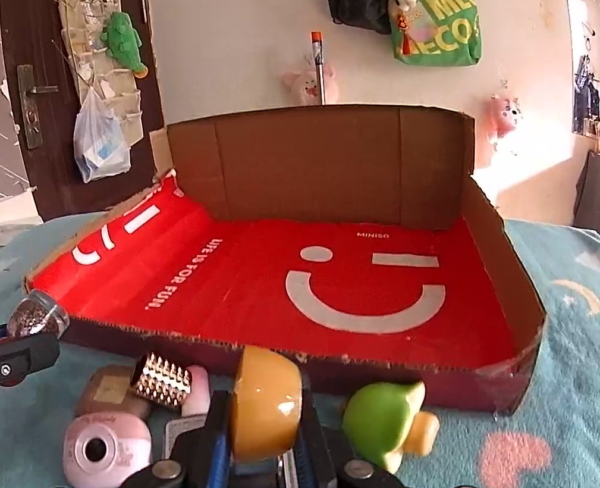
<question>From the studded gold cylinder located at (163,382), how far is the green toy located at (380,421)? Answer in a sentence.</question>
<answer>The 3D distance between the studded gold cylinder located at (163,382) and the green toy located at (380,421) comes to 0.117m.</answer>
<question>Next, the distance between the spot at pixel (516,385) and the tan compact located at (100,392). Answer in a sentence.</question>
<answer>The Euclidean distance from the spot at pixel (516,385) to the tan compact located at (100,392) measures 0.238m.</answer>
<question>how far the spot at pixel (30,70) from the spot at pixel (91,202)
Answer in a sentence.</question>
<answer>The vector from the spot at pixel (30,70) to the spot at pixel (91,202) has a length of 0.505m.</answer>
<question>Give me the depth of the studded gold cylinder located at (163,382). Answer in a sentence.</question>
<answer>From the viewpoint of this photo, the studded gold cylinder located at (163,382) is 0.179m away.</answer>
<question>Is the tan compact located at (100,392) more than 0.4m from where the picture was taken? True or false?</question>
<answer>False.</answer>
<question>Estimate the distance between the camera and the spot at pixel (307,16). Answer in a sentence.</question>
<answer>Along the camera's viewing axis, the spot at pixel (307,16) is 1.222m out.</answer>
